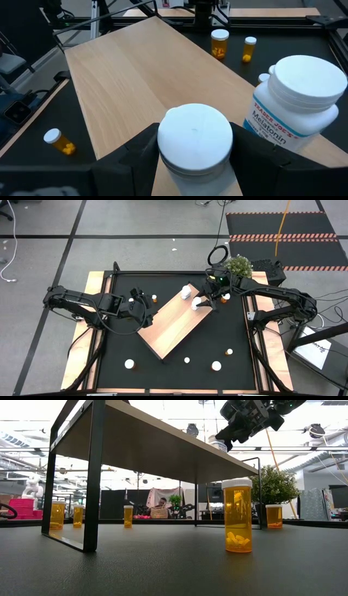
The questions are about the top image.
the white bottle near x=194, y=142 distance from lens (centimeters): 8.6
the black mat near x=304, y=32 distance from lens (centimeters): 52.1
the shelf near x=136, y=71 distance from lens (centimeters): 26.2
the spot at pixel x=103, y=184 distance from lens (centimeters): 4.1
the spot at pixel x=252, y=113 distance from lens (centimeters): 15.0
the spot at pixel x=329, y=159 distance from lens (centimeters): 15.2
